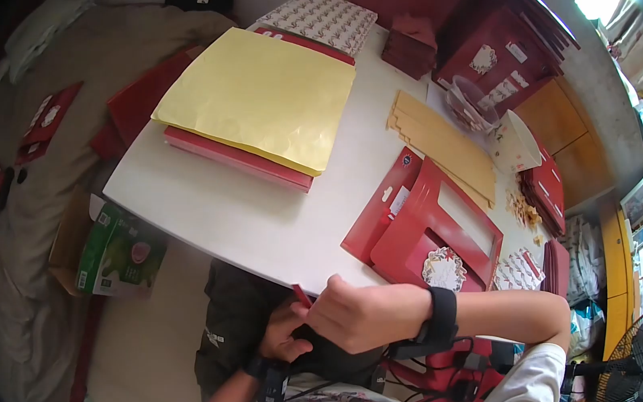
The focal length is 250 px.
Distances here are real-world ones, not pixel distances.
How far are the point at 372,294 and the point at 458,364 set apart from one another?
0.634 meters

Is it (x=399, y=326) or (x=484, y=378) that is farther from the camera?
(x=484, y=378)

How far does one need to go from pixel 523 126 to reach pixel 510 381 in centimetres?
49.8

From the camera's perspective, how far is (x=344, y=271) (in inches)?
10.10

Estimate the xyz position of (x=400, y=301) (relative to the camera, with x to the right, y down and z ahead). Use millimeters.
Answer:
(63, 80, 179)

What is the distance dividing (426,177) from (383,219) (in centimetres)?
9.1

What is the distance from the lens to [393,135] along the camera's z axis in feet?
1.183

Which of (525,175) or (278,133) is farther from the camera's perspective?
(525,175)

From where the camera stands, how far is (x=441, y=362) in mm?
511

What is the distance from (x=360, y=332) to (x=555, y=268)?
1.717 feet

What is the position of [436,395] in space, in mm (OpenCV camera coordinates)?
(311, 522, 456)

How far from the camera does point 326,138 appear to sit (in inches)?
10.39

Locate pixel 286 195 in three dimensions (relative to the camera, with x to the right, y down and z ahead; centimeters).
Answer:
(-3.8, -0.6, 26.5)

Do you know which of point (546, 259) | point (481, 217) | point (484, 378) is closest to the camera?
point (481, 217)

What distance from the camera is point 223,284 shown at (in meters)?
0.334

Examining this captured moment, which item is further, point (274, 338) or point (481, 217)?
point (481, 217)

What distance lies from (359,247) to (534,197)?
1.582 ft

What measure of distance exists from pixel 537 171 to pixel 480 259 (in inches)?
15.25

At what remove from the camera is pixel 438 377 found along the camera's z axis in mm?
495

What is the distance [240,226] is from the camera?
23.9cm

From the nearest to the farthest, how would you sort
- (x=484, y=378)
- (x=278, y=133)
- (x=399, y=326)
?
(x=399, y=326), (x=278, y=133), (x=484, y=378)

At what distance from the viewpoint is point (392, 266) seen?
0.852 ft

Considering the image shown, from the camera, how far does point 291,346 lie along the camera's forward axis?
236mm
